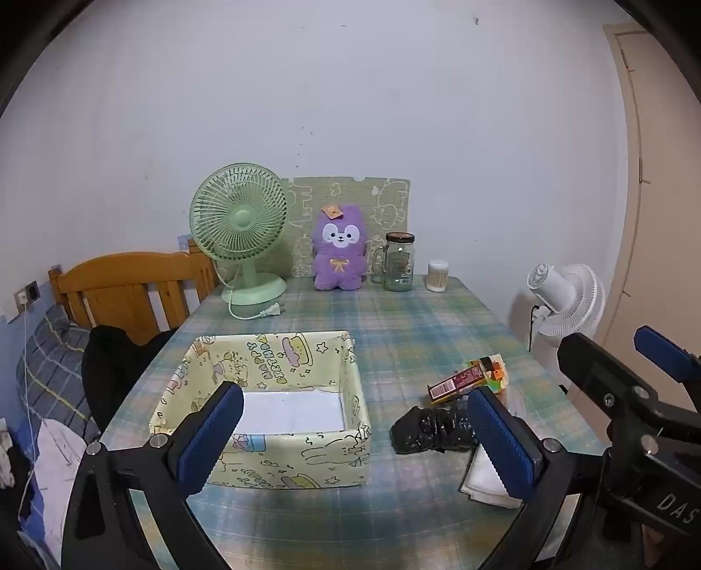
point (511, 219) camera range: 72.6 centimeters
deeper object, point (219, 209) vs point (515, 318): point (515, 318)
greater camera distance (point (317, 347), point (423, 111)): point (423, 111)
